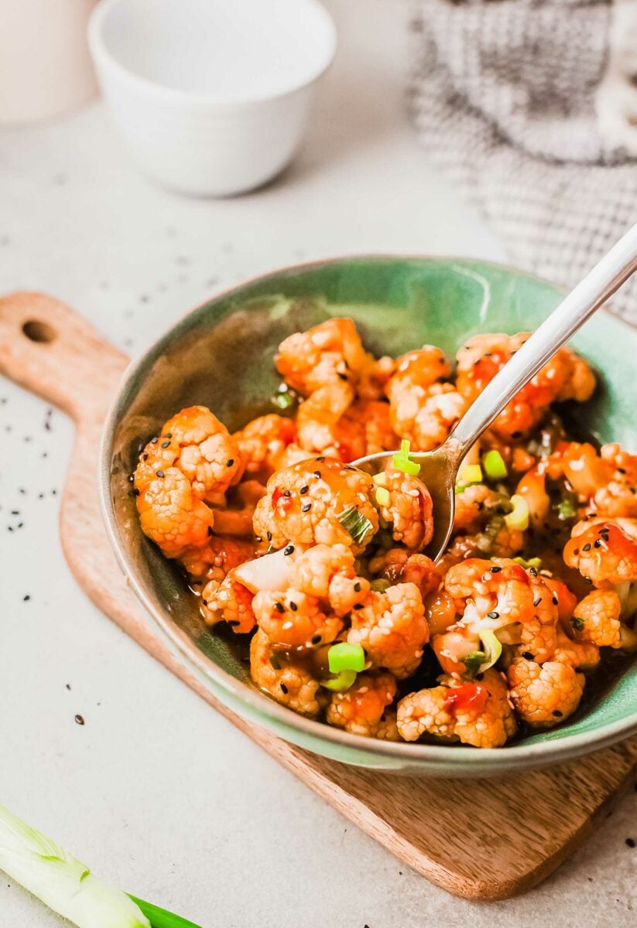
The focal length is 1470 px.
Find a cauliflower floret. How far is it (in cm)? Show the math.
Location: (184, 479)
Endpoints: (166, 555), (204, 407)
Size in the image = √((204 - 166)² + (555 - 407)²) = 153 px
True size ≈ 4.7 cm
Depth = focal length · true size / size in the image = 1470 · 4.7 / 153 = 45.2 cm
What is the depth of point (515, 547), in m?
0.467
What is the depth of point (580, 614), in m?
0.440
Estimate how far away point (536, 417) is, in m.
0.491
